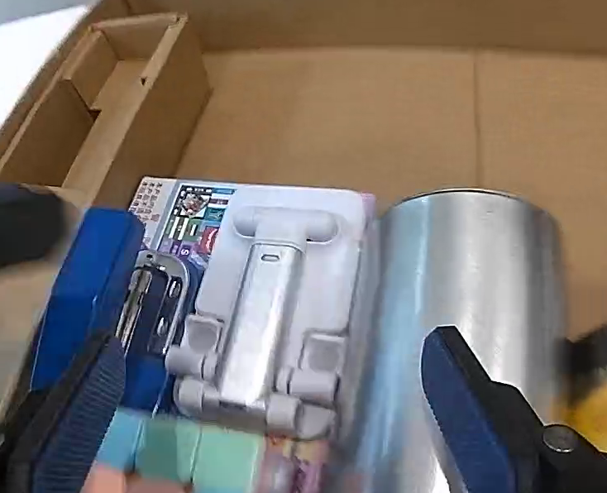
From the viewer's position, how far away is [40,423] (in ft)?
0.257

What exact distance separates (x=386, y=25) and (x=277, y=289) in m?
0.231

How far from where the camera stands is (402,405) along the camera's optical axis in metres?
0.165

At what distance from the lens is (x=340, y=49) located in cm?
36.8

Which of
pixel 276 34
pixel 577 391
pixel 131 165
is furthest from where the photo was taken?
pixel 276 34

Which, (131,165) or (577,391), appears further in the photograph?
(131,165)

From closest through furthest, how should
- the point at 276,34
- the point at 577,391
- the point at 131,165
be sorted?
the point at 577,391 < the point at 131,165 < the point at 276,34

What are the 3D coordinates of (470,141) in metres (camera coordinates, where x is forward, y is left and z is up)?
(0.301, -0.104, 0.063)

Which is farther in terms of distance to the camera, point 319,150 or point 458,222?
point 319,150

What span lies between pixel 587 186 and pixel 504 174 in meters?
0.053

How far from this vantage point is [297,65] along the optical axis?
1.206 feet

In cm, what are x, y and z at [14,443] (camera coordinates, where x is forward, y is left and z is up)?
(7.2, 4.8, -3.5)

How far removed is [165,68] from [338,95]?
120mm

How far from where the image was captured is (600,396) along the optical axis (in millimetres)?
150

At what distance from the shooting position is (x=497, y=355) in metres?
0.161

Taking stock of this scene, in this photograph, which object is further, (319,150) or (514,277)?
(319,150)

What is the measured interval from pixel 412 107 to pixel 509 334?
20.1 cm

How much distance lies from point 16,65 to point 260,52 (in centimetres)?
28.7

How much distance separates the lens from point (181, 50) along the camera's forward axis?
0.337 metres

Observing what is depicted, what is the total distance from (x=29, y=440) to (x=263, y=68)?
342 millimetres

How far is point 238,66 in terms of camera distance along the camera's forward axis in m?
0.378

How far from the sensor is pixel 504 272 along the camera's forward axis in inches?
6.92

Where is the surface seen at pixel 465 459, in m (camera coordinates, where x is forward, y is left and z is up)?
(0.091, -0.032, -0.042)
